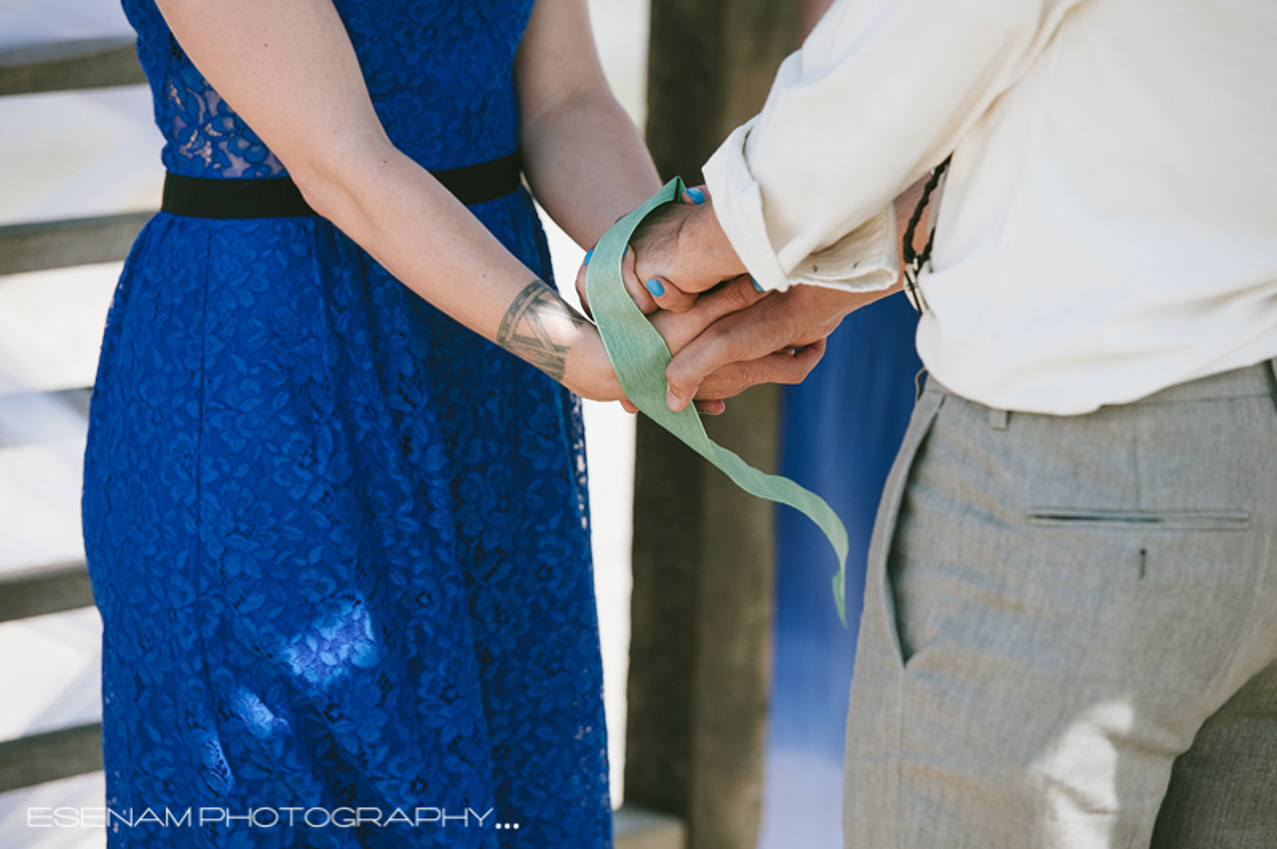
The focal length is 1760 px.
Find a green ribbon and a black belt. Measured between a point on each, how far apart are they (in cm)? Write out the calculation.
Green ribbon: pixel (650, 382), depth ≈ 137.8 cm
Black belt: pixel (297, 205), depth ≈ 134.1 cm
Difference across the image ≈ 30.1 cm
Depth difference = 137.8 − 134.1 = 3.7 cm
Total distance = √(difference across the image² + depth difference²) = √(30.1² + 3.7²) = 30.3 cm
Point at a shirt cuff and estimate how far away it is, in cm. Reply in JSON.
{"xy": [818, 267], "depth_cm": 122.8}
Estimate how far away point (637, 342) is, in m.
1.364
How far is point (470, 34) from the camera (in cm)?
137.3
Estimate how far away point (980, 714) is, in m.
1.172
